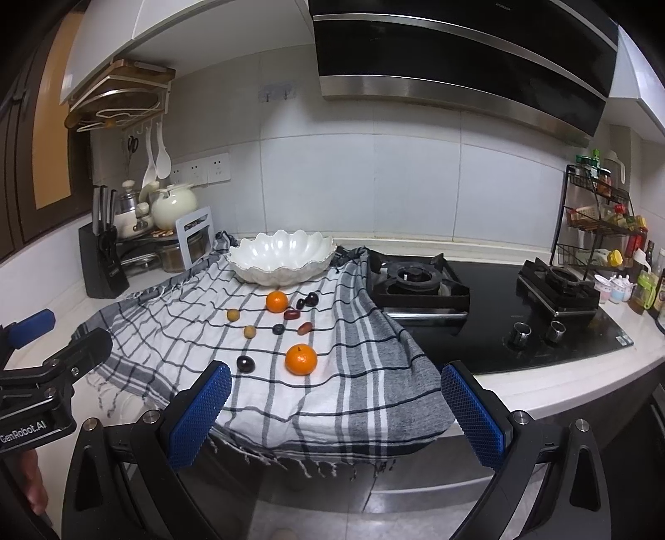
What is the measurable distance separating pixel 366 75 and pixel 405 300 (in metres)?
0.522

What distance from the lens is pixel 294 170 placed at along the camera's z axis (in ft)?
2.263

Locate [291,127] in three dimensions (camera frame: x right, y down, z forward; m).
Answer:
(-0.131, -0.456, 0.627)

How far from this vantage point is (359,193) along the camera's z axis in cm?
70.8

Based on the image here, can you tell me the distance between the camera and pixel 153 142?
56.1cm

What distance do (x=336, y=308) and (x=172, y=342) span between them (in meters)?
0.325

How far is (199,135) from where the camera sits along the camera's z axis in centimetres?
63.9

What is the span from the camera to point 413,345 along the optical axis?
0.361 metres

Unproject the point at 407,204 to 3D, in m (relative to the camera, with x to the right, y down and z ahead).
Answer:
(0.209, -0.239, 0.711)

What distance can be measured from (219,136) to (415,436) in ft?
2.915

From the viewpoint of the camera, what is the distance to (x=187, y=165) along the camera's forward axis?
685 millimetres

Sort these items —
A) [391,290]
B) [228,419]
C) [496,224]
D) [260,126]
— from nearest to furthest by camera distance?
1. [228,419]
2. [391,290]
3. [260,126]
4. [496,224]

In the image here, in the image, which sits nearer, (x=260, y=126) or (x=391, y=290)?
(x=391, y=290)

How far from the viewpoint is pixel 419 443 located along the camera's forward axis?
10.39 inches

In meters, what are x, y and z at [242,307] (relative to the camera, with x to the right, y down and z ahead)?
(-0.198, 0.046, 0.513)

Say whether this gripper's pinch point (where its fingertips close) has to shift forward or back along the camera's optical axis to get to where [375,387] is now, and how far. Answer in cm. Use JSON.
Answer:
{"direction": "forward", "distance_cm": 19.4}

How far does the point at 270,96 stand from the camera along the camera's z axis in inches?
22.81

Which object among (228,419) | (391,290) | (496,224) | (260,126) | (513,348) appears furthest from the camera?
(496,224)

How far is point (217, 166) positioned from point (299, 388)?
71.1 centimetres

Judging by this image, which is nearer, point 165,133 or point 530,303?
point 530,303

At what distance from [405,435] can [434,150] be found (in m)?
0.700

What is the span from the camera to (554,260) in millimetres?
707

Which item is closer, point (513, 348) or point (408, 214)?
point (513, 348)

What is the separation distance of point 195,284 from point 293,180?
1.330 feet

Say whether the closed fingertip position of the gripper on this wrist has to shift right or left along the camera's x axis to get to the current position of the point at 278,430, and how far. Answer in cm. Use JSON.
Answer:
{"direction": "left", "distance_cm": 7.5}

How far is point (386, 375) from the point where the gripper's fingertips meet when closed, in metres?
0.236

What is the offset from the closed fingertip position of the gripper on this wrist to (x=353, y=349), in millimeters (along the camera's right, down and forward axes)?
(24, 63, 262)
